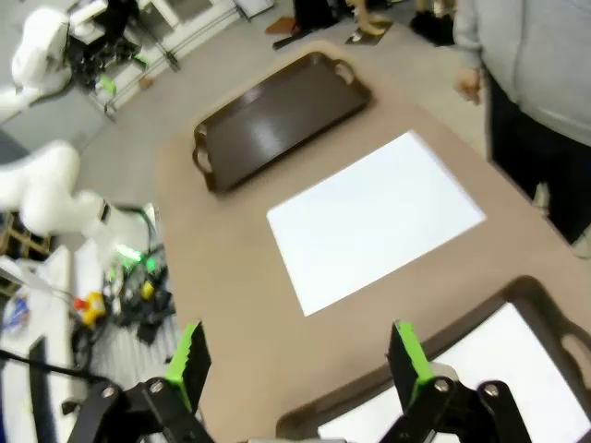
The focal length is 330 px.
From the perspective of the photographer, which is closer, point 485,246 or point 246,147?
point 485,246

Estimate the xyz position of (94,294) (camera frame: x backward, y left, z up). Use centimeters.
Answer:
(-84.7, 60.1, -18.7)

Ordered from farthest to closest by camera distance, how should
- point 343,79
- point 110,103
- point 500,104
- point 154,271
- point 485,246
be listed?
point 110,103, point 154,271, point 343,79, point 500,104, point 485,246

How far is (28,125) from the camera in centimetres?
323.0

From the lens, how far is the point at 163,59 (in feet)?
11.98

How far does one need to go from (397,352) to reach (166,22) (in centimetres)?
444.3

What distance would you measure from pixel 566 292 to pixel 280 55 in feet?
9.39

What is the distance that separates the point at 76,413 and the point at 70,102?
426.0 centimetres

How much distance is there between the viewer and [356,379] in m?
0.38

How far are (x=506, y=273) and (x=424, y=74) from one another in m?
1.85

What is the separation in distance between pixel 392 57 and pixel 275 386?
2.22 m

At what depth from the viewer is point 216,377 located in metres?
0.48

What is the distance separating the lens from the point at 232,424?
43.4cm

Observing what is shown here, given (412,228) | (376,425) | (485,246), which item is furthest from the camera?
(412,228)

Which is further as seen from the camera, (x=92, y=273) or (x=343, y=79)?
(x=92, y=273)

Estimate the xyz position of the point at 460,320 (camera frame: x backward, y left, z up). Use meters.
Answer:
(-0.361, -0.197, -0.108)

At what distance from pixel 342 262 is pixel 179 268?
0.33m

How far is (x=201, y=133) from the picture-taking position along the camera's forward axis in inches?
31.31

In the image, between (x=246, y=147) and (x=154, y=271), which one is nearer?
(x=246, y=147)

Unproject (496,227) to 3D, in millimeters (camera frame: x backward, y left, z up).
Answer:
(-416, -282, 6)

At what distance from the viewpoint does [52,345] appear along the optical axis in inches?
32.55

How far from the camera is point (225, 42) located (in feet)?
10.96

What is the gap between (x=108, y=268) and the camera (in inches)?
33.55
